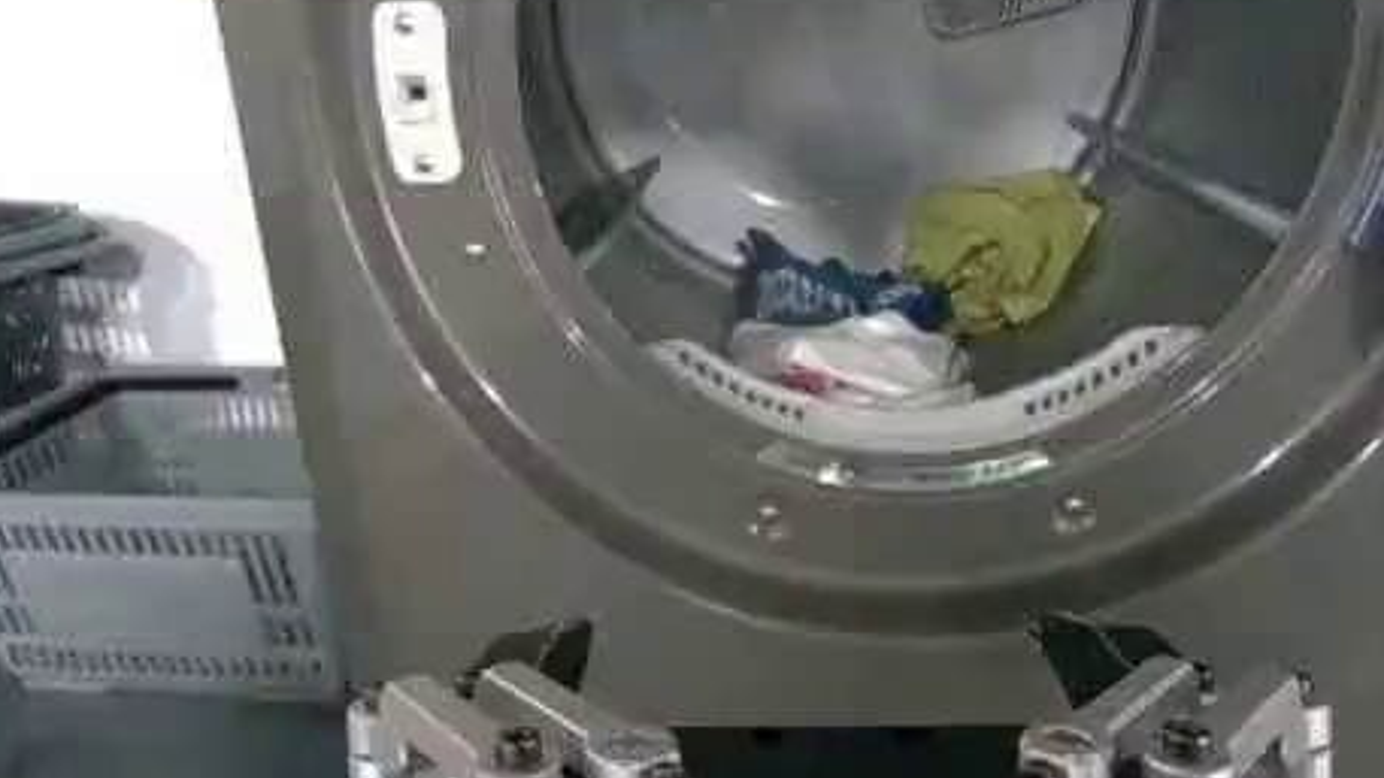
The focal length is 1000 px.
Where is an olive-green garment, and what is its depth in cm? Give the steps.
Position in the image: (994, 258)
Endpoints: (910, 269), (1089, 239)
Size in the image = √((1089 − 910)² + (269 − 239)²) = 181 px
True size ≈ 3.3 cm
Depth = focal length × true size / size in the image = 1000 × 3.3 / 181 = 18.2 cm
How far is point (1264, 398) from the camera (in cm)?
9.5
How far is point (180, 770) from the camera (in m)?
0.140
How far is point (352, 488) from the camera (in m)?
0.096
